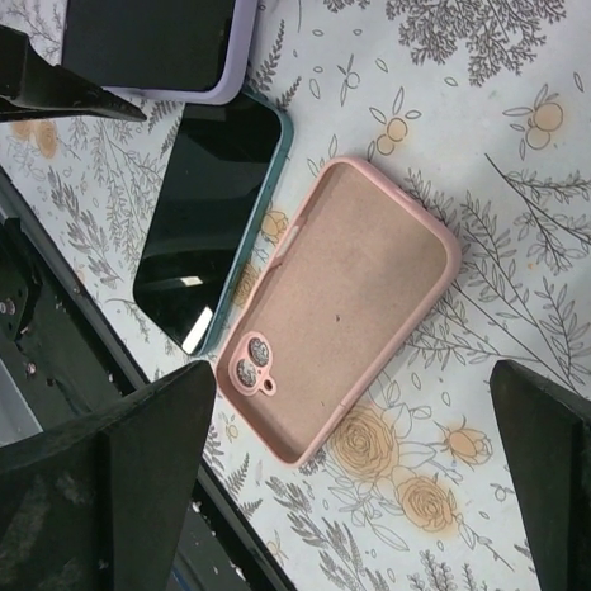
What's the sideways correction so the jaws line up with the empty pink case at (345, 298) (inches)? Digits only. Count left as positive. +0.1
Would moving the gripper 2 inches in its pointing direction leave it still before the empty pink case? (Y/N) Y
